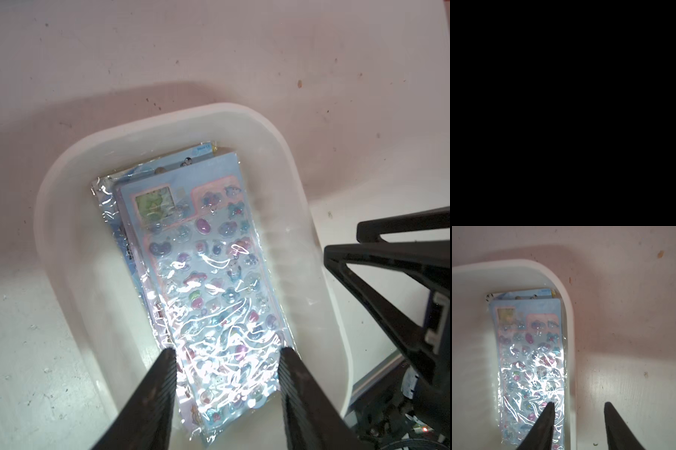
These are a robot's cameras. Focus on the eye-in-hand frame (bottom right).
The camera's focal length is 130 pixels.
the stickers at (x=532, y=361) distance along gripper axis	3.5 inches
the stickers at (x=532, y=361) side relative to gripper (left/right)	Left
